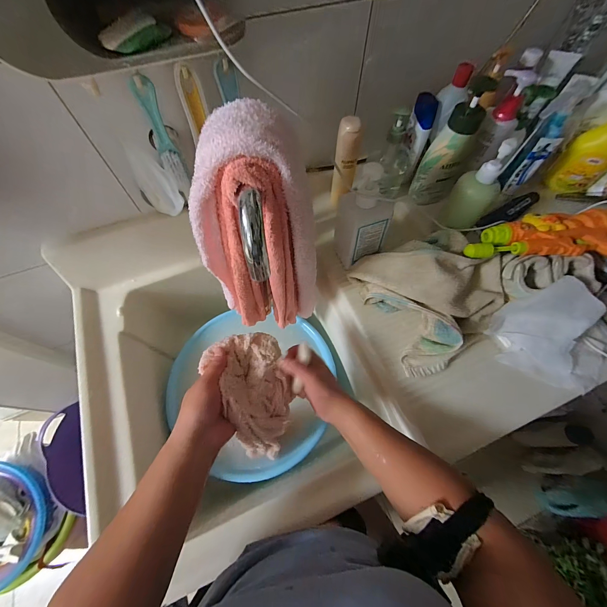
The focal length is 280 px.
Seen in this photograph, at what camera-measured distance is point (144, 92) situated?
0.356 metres

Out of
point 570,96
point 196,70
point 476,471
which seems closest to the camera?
point 196,70

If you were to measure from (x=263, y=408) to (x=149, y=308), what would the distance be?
0.367 meters

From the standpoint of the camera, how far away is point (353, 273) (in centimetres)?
50.6

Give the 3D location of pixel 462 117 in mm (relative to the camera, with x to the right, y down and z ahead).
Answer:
(265, -311, 463)

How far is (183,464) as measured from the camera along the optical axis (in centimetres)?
29.5

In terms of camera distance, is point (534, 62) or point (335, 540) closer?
point (335, 540)

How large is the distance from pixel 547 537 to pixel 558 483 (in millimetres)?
255

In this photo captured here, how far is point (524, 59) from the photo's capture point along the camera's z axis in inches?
20.05

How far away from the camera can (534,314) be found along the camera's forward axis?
441 mm

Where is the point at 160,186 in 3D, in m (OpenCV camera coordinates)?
(-0.229, -0.188, 0.445)

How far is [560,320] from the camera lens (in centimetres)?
43.1

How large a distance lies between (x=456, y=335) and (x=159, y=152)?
533mm

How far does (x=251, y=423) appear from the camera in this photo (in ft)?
1.144

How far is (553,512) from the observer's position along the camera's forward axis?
1.188 m

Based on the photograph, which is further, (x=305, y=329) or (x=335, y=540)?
(x=305, y=329)

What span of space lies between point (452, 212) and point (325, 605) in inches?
22.24

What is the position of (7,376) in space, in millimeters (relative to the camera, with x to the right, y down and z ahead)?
(-839, 207, 787)

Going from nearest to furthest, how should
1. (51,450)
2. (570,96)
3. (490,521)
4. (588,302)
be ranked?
(490,521) < (588,302) < (570,96) < (51,450)

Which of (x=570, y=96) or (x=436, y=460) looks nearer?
(x=436, y=460)

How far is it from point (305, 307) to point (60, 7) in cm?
46.7

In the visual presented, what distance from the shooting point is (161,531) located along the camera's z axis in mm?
276

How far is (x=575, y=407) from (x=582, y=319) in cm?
116.3
